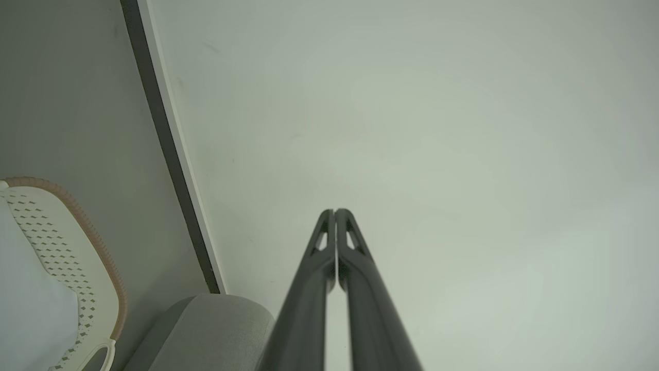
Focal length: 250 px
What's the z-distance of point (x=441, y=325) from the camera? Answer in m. 1.014 m
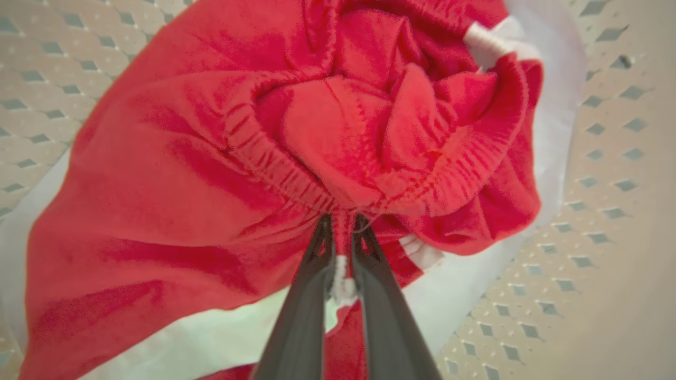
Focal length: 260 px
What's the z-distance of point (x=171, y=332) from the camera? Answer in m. 0.132 m
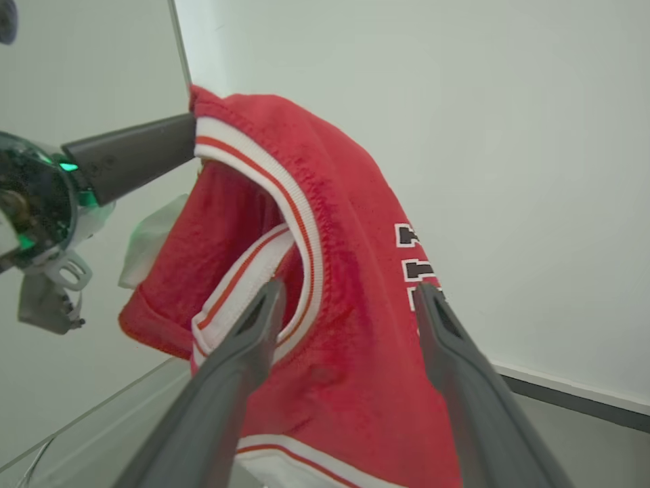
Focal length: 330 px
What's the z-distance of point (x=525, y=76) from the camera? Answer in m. 0.510 m
